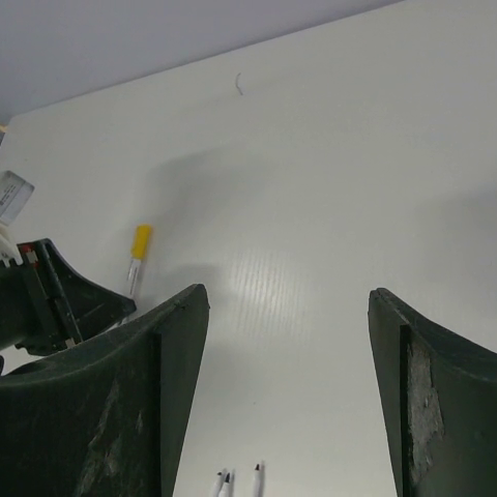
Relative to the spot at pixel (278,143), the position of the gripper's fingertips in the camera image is lower.
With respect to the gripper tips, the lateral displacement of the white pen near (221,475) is 6.6 cm left.
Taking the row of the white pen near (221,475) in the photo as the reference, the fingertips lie above it.
